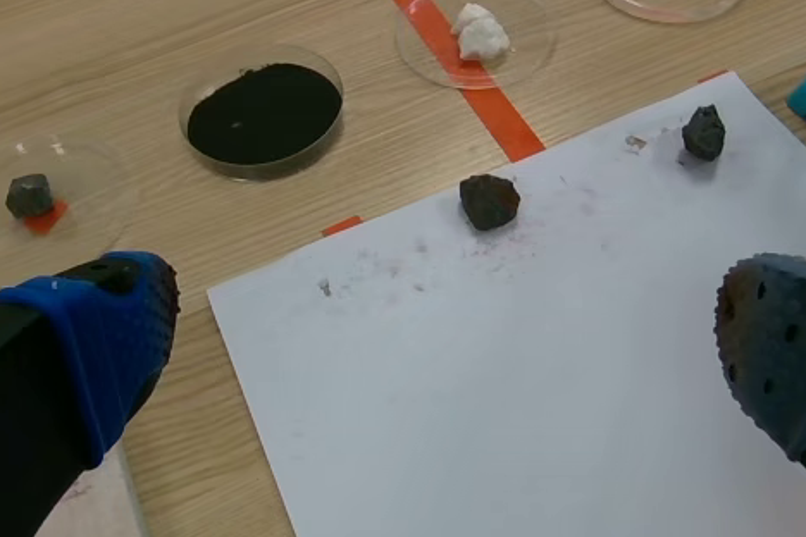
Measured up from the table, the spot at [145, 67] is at 0.0 inches.
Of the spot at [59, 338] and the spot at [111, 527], the spot at [59, 338] is higher.
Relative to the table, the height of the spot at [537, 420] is 0.0 inches.
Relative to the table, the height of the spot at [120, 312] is 7.3 inches.
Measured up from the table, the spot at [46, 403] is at 7.5 inches.
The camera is 10.5 inches above the table.
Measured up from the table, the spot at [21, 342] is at 7.8 inches.
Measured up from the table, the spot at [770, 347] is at 6.9 inches.
